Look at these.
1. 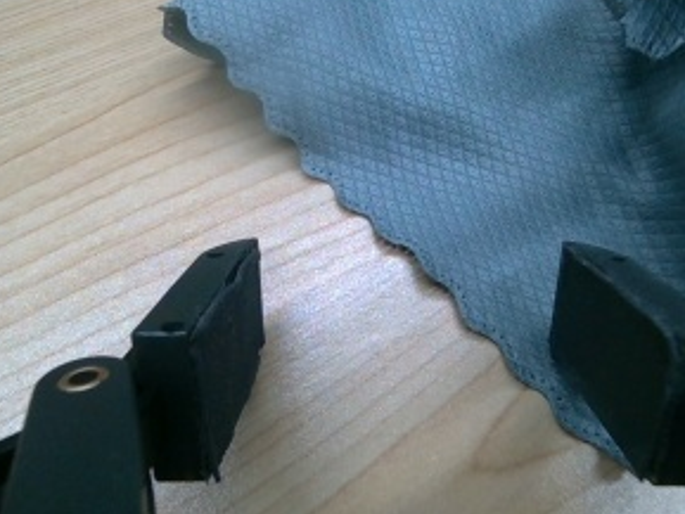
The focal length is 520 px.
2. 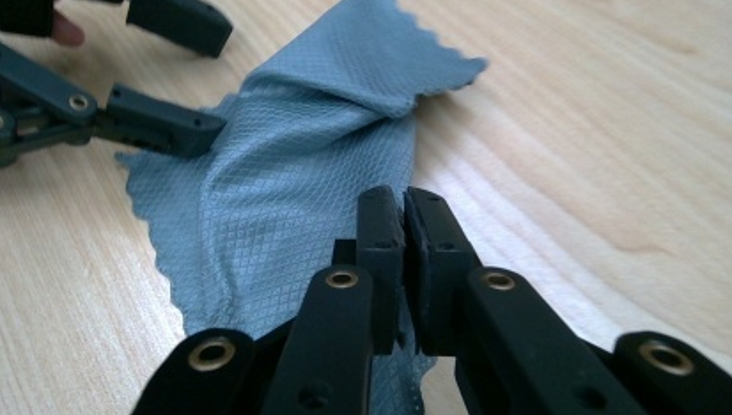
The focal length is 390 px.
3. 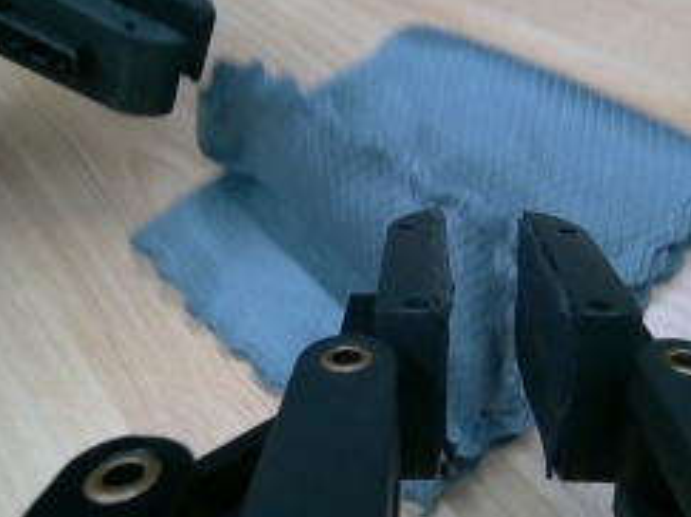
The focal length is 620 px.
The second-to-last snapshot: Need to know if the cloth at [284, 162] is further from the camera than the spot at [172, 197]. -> No
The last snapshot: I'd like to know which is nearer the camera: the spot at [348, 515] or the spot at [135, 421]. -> The spot at [348, 515]
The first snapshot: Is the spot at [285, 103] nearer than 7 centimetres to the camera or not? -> No
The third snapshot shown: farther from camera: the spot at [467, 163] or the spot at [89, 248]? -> The spot at [89, 248]
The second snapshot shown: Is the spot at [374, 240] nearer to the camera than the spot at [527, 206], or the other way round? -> The spot at [374, 240]
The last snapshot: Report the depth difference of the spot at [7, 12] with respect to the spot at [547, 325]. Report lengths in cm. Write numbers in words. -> Seven centimetres
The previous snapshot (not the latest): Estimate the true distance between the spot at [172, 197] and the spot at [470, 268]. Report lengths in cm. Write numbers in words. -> Thirteen centimetres
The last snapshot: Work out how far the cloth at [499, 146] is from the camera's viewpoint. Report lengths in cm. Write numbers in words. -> Fifteen centimetres
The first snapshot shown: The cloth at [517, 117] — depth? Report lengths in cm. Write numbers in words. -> Twelve centimetres
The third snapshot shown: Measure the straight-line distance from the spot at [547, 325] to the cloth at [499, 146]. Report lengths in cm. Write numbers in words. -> Nine centimetres
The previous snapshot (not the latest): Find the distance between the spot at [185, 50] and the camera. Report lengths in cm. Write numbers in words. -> Nineteen centimetres
